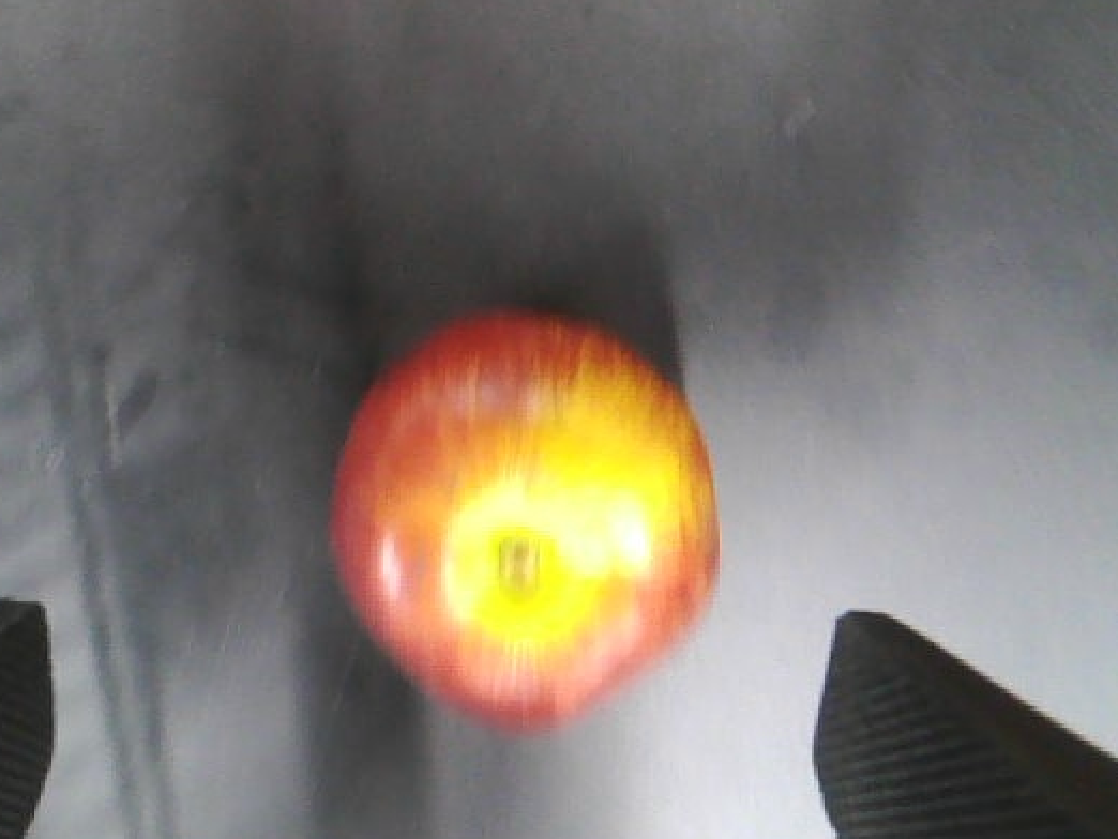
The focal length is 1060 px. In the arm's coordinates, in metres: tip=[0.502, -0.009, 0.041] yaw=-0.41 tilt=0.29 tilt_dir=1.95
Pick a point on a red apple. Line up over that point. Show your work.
Red apple: pixel (525, 529)
Spot straight below the gripper: (507, 540)
Gap right in the image ≈ 0.002 m
Gap up in the image ≈ 0.002 m
Image right, in the arm's axes = (cos(yaw), sin(yaw)) = (cos(-0.41), sin(-0.41)) = (0.917, -0.399)
Image up, in the arm's axes = (-sin(yaw), cos(yaw)) = (0.399, 0.917)
Move = gap right * image right + gap up * image up = 0.002 * (0.917, -0.399) + 0.002 * (0.399, 0.917) = (0.003, 0.001) m
Target = tip + move = (0.502, -0.009) + (0.003, 0.001) = (0.505, -0.008) m
Length of the move = sqrt(0.003^2 + 0.001^2) = 0.003 m
Lined up to begin with (within 0.02 m)? 0.003 < 0.02, so yes
